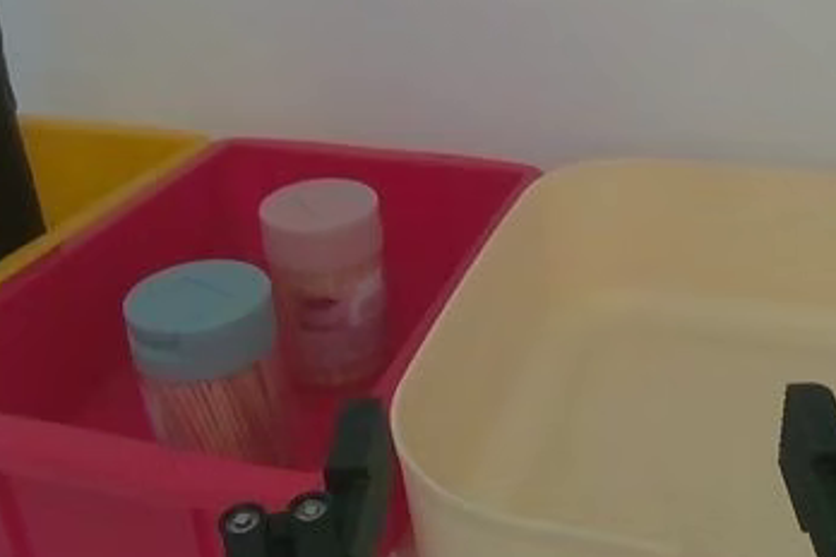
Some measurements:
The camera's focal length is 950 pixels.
### Give your best guess for how wide the grey-blue lid at pixel (200, 325) is. Measure in mm. Answer in JSON.
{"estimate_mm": 44}

### Give the depth of the grey-blue lid at pixel (200, 325) relative to the camera. Measure in mm. Answer in JSON.
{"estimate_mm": 287}

### The pink-lidded jar at pixel (325, 236) is how far from the camera (mm)? Answer in JSON.
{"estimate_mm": 335}

